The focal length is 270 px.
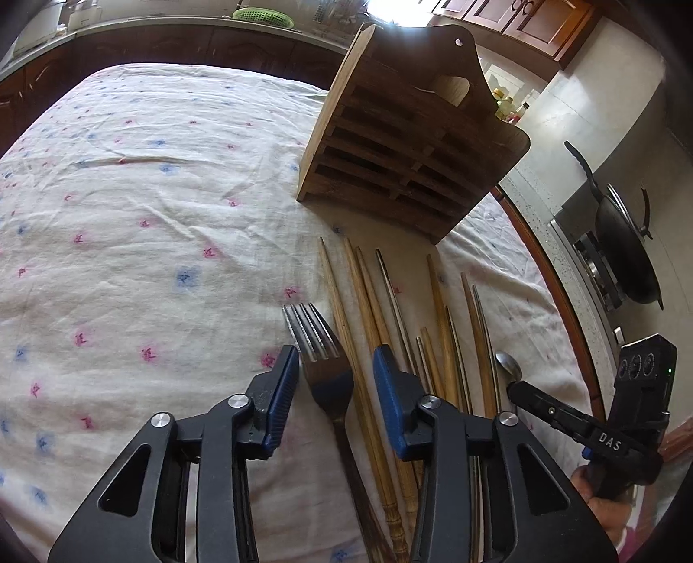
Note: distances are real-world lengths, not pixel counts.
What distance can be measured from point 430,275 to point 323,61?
3.723 ft

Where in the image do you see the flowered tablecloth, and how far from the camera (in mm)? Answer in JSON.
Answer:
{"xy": [130, 217], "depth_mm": 123}

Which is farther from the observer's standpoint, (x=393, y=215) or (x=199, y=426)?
(x=393, y=215)

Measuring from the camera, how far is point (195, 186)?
15.7 centimetres

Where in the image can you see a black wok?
[623,247]

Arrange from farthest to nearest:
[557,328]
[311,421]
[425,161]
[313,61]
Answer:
[313,61] > [557,328] > [425,161] > [311,421]

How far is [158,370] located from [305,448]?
0.240 ft

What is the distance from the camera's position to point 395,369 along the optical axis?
0.322 feet

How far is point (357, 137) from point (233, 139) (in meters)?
0.122

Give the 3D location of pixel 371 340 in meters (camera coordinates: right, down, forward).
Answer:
(0.022, 0.032, 0.148)

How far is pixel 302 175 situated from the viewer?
0.193 metres

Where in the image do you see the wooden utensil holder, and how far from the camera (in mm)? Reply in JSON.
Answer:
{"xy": [403, 143], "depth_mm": 155}

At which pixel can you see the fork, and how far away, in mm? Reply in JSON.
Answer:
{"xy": [322, 364], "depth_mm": 125}

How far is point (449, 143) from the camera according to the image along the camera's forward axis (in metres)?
0.153

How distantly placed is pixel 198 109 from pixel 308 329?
0.257 m

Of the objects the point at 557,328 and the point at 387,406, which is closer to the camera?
the point at 387,406

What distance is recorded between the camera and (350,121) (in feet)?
0.468

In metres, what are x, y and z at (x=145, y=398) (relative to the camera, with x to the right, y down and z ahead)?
(-0.079, 0.048, 0.084)

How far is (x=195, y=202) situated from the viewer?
14.9 cm

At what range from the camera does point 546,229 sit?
37.0 cm

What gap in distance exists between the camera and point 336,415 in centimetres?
11.5
